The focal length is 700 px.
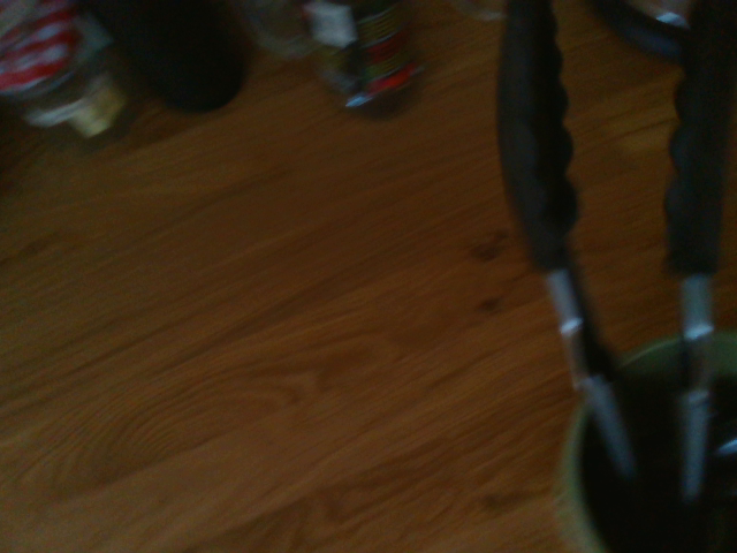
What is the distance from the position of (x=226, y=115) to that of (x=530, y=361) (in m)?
0.252

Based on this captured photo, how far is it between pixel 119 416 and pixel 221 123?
197mm

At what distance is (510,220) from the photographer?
434 mm

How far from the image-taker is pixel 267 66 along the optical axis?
48.0 centimetres

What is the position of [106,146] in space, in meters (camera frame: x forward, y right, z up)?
(0.460, -0.172, 0.081)

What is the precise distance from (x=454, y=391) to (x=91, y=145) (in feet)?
0.922

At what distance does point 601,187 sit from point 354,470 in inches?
9.09

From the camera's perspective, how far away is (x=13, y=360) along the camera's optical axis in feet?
1.348

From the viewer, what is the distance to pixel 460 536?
36.8 centimetres

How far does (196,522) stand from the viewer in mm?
374

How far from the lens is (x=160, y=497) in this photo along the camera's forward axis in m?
0.380

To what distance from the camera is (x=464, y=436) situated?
0.387m

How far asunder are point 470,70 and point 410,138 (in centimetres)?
6.6

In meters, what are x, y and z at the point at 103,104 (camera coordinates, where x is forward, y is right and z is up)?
(0.445, -0.168, 0.105)

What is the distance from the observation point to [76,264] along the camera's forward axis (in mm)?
432

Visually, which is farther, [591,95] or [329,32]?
[591,95]

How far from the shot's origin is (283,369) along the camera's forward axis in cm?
40.4

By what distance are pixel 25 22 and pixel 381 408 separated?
0.288m

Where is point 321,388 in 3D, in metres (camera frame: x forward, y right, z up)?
(0.399, -0.027, -0.068)
